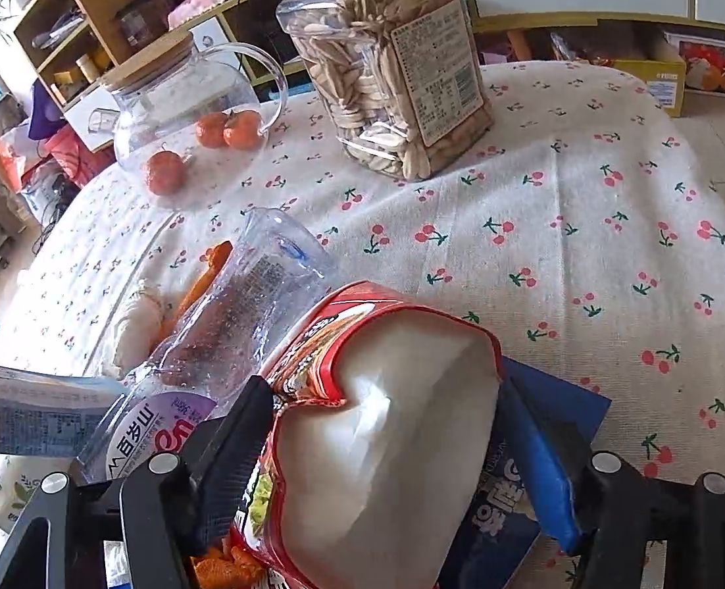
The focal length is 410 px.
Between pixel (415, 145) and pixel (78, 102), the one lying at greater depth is pixel (78, 102).
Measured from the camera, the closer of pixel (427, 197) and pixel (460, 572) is pixel (460, 572).
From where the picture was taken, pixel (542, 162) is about 21.0 cm away.
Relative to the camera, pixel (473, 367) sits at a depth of 10.2 cm.
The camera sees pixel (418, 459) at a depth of 8.9 cm.
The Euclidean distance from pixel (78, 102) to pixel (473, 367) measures 146.2 cm.
